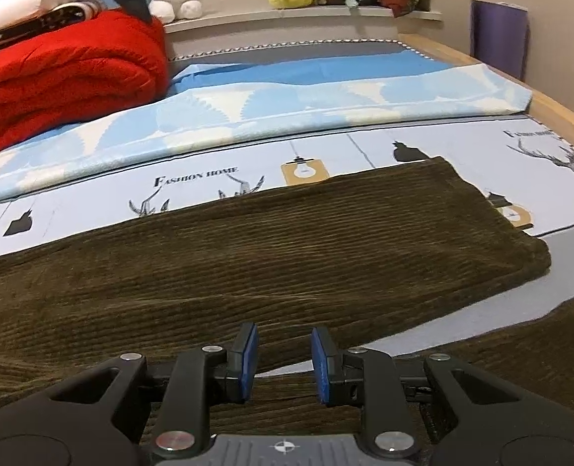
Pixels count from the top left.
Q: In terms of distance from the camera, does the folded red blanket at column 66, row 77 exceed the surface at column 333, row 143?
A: Yes.
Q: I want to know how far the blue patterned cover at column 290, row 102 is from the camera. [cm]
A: 66.7 centimeters.
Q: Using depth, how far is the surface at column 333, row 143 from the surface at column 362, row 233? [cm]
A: 21.7 centimeters.
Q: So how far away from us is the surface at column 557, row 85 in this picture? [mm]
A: 804 millimeters.
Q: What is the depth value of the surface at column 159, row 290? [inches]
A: 12.7 inches.
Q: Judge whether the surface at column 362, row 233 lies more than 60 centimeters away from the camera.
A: No.
